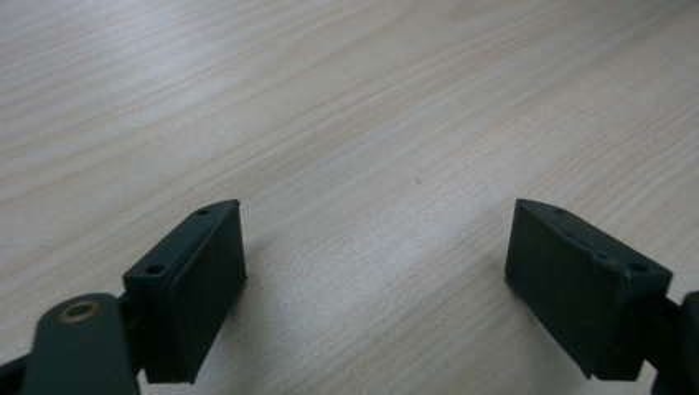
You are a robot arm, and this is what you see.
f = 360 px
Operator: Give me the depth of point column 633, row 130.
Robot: Maybe 0.135 meters.
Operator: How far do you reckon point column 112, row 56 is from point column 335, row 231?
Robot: roughly 0.121 meters
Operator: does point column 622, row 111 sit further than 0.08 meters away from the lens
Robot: Yes
